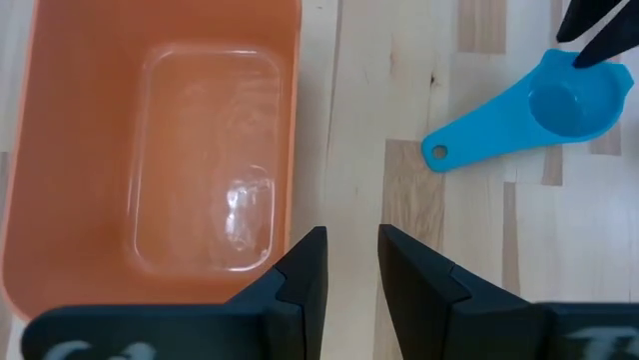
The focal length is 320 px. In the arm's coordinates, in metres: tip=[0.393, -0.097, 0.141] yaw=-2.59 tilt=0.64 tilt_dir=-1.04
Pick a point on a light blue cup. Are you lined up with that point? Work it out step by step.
Light blue cup: pixel (540, 105)
Where the gripper would land, going straight down: (335, 261)
Gap right in the picture ≈ 0.144 m
Gap up in the picture ≈ 0.103 m
Picture right, in the arm's axes = (cos(yaw), sin(yaw)) = (cos(-2.59), sin(-2.59)) = (-0.852, -0.524)
Picture up, in the arm's axes = (-sin(yaw), cos(yaw)) = (0.524, -0.852)
Move = gap right × picture right + gap up × picture up = 0.144 × (-0.852, -0.524) + 0.103 × (0.524, -0.852) = (-0.069, -0.163) m
Target = tip + move = (0.393, -0.097) + (-0.069, -0.163) = (0.324, -0.260) m
Length of the move = √((-0.069)² + (-0.163)²) = 0.177 m
Lined up (within 0.02 m)? 0.177 ≥ 0.02, so no
